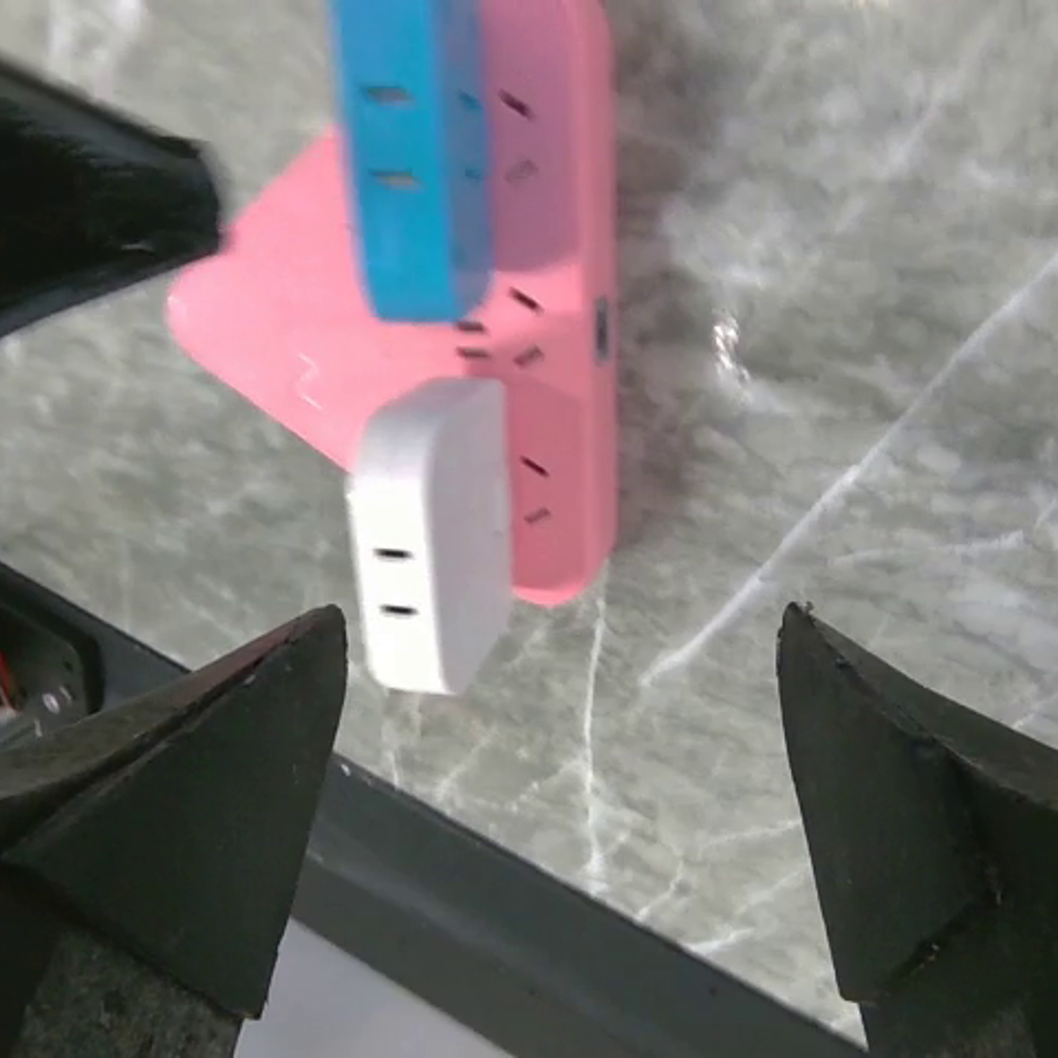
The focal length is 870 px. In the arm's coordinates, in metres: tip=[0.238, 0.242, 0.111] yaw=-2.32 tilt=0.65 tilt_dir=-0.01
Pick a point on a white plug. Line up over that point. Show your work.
White plug: pixel (430, 505)
Spot straight below the gripper: (743, 461)
Gap right in the picture: about -0.034 m
Gap up in the picture: about 0.012 m (measured parallel to the ground, though from here the point appears below the landing spot)
Picture right, in the arm's axes = (cos(yaw), sin(yaw)) = (cos(-2.32), sin(-2.32)) = (-0.681, -0.732)
Picture up, in the arm's axes = (-sin(yaw), cos(yaw)) = (0.732, -0.681)
Move = gap right * picture right + gap up * picture up = -0.034 * (-0.681, -0.732) + 0.012 * (0.732, -0.681) = (0.032, 0.017) m
Target = tip + move = (0.238, 0.242) + (0.032, 0.017) = (0.270, 0.259) m
Distance to move = sqrt(0.032^2 + 0.017^2) = 0.036 m
Lined up to begin with (within 0.02 m)? 0.036 >= 0.02, so no
